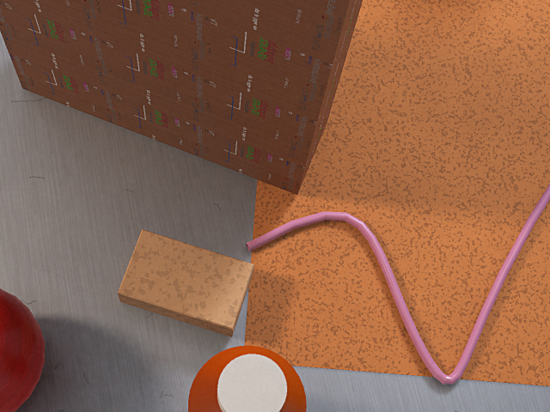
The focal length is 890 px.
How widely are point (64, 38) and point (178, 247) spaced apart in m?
0.138

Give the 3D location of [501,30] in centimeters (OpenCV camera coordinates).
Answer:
(16.1, -12.5, 63.5)

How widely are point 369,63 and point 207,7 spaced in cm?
22.1

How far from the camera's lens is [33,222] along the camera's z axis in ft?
1.830

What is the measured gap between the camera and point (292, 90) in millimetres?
458

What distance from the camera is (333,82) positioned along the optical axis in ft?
1.590

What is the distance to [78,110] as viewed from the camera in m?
0.586

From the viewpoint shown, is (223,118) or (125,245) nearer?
(223,118)

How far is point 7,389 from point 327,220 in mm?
220

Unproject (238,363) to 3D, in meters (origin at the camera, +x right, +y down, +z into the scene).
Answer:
(-0.016, 0.069, 0.390)

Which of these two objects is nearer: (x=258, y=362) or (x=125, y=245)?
(x=258, y=362)

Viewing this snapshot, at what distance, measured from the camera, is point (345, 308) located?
1.813 ft

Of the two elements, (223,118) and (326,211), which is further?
(326,211)

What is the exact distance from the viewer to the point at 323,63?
42.4cm

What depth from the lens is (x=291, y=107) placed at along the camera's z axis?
47.5cm

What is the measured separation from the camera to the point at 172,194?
0.572 metres

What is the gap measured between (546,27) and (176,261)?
0.317 meters
